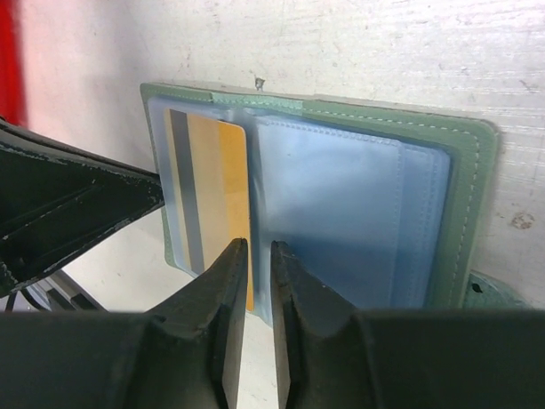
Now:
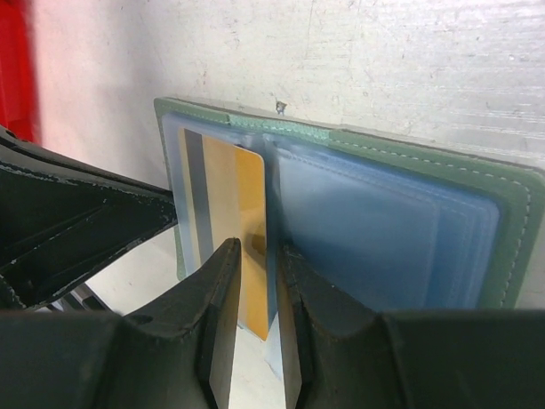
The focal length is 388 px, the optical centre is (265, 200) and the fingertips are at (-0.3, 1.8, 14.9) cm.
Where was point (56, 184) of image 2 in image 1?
[46, 163]
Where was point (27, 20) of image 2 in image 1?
[13, 15]
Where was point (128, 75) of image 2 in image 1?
[115, 63]
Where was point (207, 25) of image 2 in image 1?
[190, 10]
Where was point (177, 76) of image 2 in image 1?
[162, 61]
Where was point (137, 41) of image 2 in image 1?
[123, 30]
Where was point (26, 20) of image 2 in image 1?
[12, 16]
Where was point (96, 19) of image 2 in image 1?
[83, 10]
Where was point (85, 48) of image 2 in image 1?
[73, 40]
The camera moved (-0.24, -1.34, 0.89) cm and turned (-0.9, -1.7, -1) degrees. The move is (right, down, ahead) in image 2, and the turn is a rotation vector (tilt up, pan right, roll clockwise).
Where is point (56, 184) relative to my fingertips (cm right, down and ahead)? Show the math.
Match in image 1: (46, 163)
Lens distortion: small
Corrected for the turn = (46, 163) rotated by (0.9, 1.7, 1) degrees = (61, 154)
Shift in y = 154 − 184 = -30 px
Pixels from centre = 154 − 200 = -46 px
Depth = (focal length × move down − pixels from centre × move ahead) ÷ shift = (388 × (-1.34) − (-46) × 0.89) ÷ (-30) = (-519.92 − (-40.94)) ÷ (-30) = -478.98 ÷ (-30) = 16.0 cm
Right of the camera = (x − centre x) × depth ÷ focal length = (56 − 265) × 16.0 ÷ 388 = -8.6 cm
Down from the camera = (y − centre y) × depth ÷ focal length = (184 − 200) × 16.0 ÷ 388 = -0.7 cm
Offset = (right, down, depth) − fingertips = (-8.6, -0.7, 16.0) − (-0.3, 1.8, 14.9) = (-8.3, -2.5, 1.1) cm
Between the fingers? no
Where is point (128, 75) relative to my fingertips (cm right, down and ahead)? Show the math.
Match in image 1: (115, 63)
Lens distortion: small
Corrected for the turn = (115, 63) rotated by (0.9, 1.7, 1) degrees = (130, 55)
Shift in y = 55 − 75 = -20 px
Pixels from centre = 55 − 200 = -145 px
Depth = (focal length × move down − pixels from centre × move ahead) ÷ shift = (388 × (-1.34) − (-145) × 0.89) ÷ (-20) = (-519.92 − (-129.05)) ÷ (-20) = -390.87 ÷ (-20) = 19.5 cm
Right of the camera = (x − centre x) × depth ÷ focal length = (128 − 265) × 19.5 ÷ 388 = -6.9 cm
Down from the camera = (y − centre y) × depth ÷ focal length = (75 − 200) × 19.5 ÷ 388 = -6.3 cm
Offset = (right, down, depth) − fingertips = (-6.9, -6.3, 19.5) − (-0.3, 1.8, 14.9) = (-6.6, -8.1, 4.6) cm
Between the fingers? no
